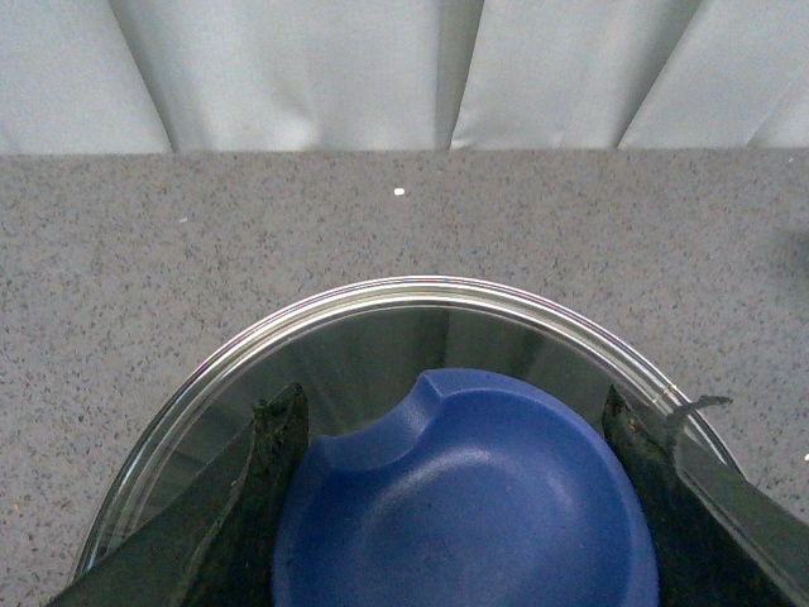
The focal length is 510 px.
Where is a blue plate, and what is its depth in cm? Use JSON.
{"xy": [478, 496], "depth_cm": 8.6}
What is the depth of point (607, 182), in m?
0.348
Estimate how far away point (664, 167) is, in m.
0.359
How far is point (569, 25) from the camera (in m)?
0.284
